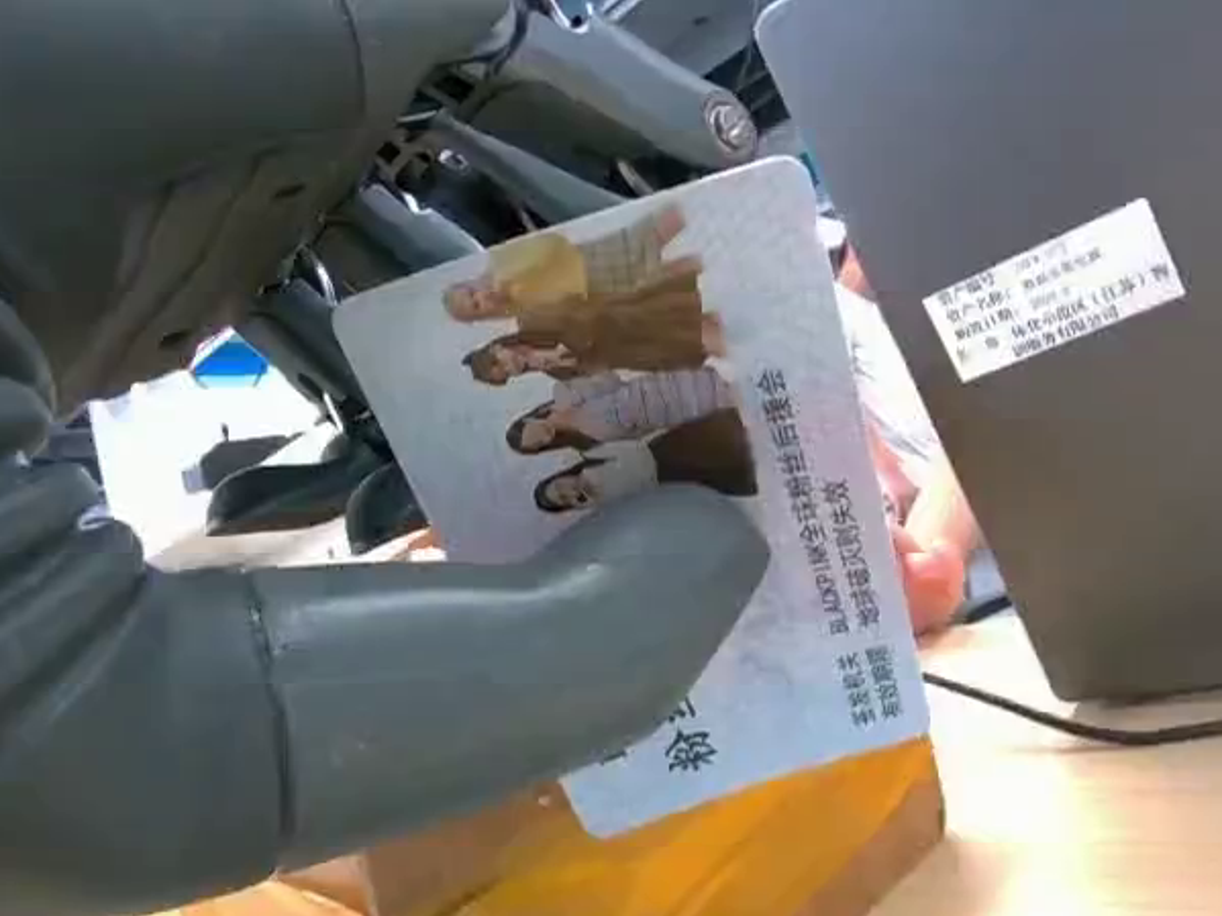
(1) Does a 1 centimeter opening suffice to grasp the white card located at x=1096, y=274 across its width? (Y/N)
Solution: N
